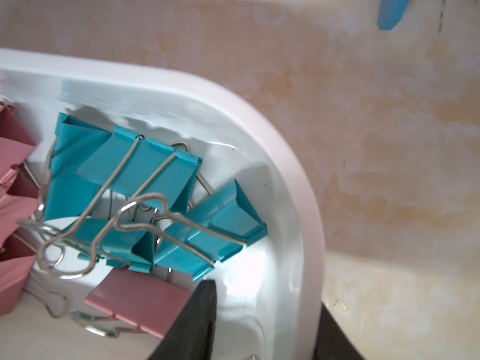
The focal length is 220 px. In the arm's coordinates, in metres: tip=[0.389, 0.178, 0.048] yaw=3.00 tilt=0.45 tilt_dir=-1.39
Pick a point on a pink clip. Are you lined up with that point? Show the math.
Pink clip: at (145, 301)
Where the gripper would land: (258, 259)
Gap right in the picture ≈ -0.067 m
Gap up in the picture ≈ -0.022 m
Picture right, in the arm's axes = (cos(yaw), sin(yaw)) = (cos(3.00), sin(3.00)) = (-0.990, 0.141)
Picture up, in the arm's axes = (-sin(yaw), cos(yaw)) = (-0.141, -0.990)
Move = gap right × picture right + gap up × picture up = -0.067 × (-0.990, 0.141) + (-0.022) × (-0.141, -0.990) = (0.069, 0.012) m
Goal = tip + move = (0.389, 0.178) + (0.069, 0.012) = (0.458, 0.190) m
Distance to move = √(0.069² + 0.012²) = 0.070 m
Lined up (within 0.02 m)? 0.070 ≥ 0.02, so no
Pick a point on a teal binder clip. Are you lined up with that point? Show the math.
Teal binder clip: at (79, 137)
Where the gripper would land: (258, 259)
Gap right in the picture ≈ -0.108 m
Gap up in the picture ≈ 0.069 m
Picture right, in the arm's axes = (cos(yaw), sin(yaw)) = (cos(3.00), sin(3.00)) = (-0.990, 0.141)
Picture up, in the arm's axes = (-sin(yaw), cos(yaw)) = (-0.141, -0.990)
Move = gap right × picture right + gap up × picture up = -0.108 × (-0.990, 0.141) + 0.069 × (-0.141, -0.990) = (0.097, -0.084) m
Goal = tip + move = (0.389, 0.178) + (0.097, -0.084) = (0.486, 0.094) m
Distance to move = √(0.097² + (-0.084)²) = 0.128 m
Lined up (within 0.02 m)? 0.128 ≥ 0.02, so no
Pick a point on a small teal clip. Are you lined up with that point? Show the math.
Small teal clip: at (125, 245)
Where the gripper would land: (258, 259)
Gap right in the picture ≈ -0.075 m
Gap up in the picture ≈ 0.010 m
Picture right, in the arm's axes = (cos(yaw), sin(yaw)) = (cos(3.00), sin(3.00)) = (-0.990, 0.141)
Picture up, in the arm's axes = (-sin(yaw), cos(yaw)) = (-0.141, -0.990)
Move = gap right × picture right + gap up × picture up = -0.075 × (-0.990, 0.141) + 0.010 × (-0.141, -0.990) = (0.073, -0.020) m
Goal = tip + move = (0.389, 0.178) + (0.073, -0.020) = (0.462, 0.158) m
Distance to move = √(0.073² + (-0.020)²) = 0.076 m
Lined up (within 0.02 m)? 0.076 ≥ 0.02, so no
